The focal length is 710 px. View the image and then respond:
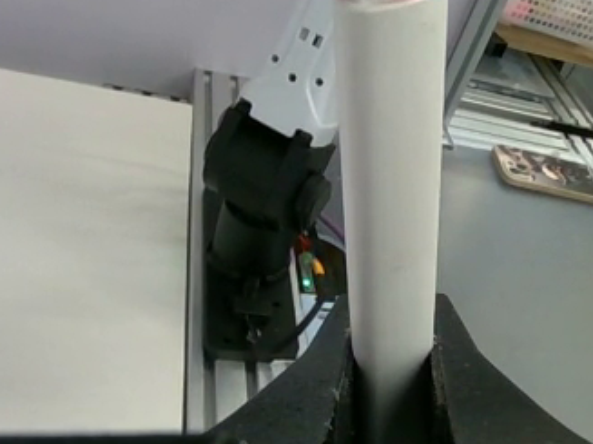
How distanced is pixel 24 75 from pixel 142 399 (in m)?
0.395

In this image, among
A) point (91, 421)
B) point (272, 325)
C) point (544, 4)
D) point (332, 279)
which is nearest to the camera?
point (91, 421)

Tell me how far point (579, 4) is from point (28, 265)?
80.9cm

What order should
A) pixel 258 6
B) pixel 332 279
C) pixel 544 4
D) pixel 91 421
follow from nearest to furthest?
pixel 91 421
pixel 332 279
pixel 258 6
pixel 544 4

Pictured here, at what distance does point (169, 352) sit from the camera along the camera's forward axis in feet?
1.732

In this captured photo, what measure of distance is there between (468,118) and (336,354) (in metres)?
0.863

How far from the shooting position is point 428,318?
0.105m

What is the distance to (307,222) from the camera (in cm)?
52.1

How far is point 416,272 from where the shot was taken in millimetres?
98

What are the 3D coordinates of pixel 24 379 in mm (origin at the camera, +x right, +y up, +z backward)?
(-172, -101, -484)

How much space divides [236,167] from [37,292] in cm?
17.3

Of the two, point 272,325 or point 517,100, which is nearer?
point 272,325

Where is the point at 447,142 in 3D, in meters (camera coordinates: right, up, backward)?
(0.186, 0.098, -0.862)

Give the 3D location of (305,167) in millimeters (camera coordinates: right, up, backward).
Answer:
(7, 37, -494)

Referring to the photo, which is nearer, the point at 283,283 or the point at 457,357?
the point at 457,357

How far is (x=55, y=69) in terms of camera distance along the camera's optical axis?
81.2cm

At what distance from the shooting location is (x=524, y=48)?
105.4 cm

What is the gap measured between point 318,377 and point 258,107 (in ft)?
1.307

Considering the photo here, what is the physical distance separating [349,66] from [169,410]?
0.445 m

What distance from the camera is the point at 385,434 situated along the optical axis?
0.112m

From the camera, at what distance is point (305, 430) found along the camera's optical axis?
82 millimetres

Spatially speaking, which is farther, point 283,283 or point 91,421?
point 283,283

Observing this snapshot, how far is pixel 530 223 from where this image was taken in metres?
0.779
